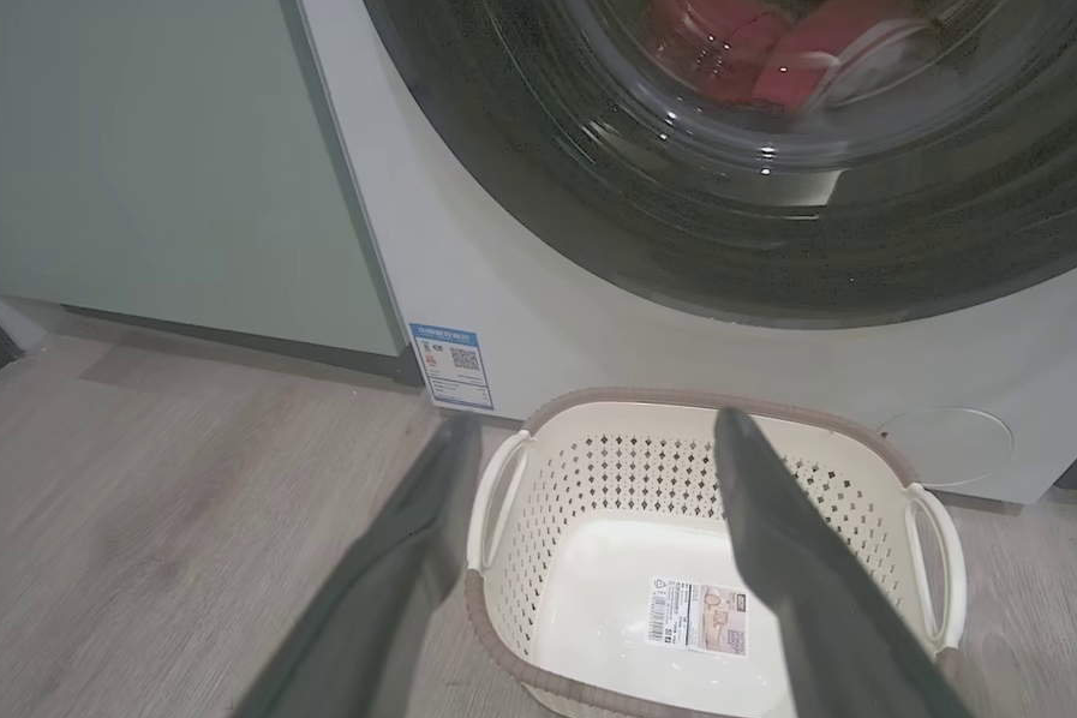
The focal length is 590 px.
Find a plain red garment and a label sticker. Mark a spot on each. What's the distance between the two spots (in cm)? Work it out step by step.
Plain red garment: pixel (716, 33), depth: about 42.9 cm
Label sticker: pixel (449, 353), depth: about 58.9 cm
Difference in the image plane: about 32.9 cm
Depth difference = 58.9 - 42.9 = 16.0 cm
Straight-line distance = sqrt(difference in the image plane^2 + depth difference^2) = sqrt(32.9^2 + 16.0^2) = 36.6 cm
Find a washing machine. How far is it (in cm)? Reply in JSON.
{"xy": [919, 251], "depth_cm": 36.0}
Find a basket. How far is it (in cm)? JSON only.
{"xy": [603, 585], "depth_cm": 54.1}
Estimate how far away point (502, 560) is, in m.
0.423
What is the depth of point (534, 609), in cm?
50.8
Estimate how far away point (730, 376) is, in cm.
52.1
